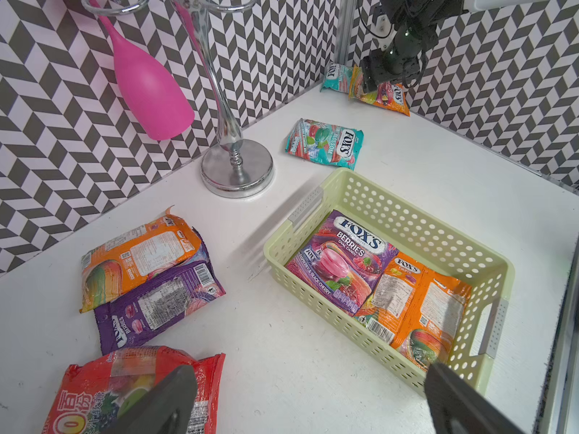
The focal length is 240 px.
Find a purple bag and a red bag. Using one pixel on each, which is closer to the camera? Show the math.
Purple bag: at (151, 308), depth ≈ 34.1 cm
Red bag: at (102, 386), depth ≈ 26.3 cm
Depths: 26.3 < 34.1
Closer: red bag
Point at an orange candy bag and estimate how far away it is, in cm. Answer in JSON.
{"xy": [156, 246], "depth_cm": 36.4}
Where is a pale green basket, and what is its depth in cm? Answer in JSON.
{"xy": [433, 243], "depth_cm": 38.7}
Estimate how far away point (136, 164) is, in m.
0.456
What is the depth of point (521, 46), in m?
0.508
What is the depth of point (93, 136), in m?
0.384
